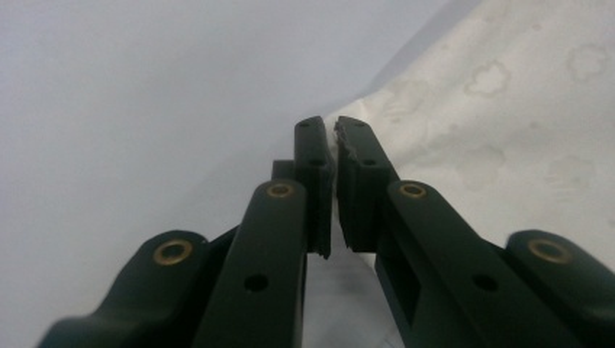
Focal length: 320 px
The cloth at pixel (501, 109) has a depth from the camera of 10.8 cm.
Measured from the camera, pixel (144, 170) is 12.7 cm away.
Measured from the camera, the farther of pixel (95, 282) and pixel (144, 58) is pixel (144, 58).
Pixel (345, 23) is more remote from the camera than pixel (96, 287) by 3.2 cm.
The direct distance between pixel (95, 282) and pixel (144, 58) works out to 9.6 cm.
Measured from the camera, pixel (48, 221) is 12.0 cm away.
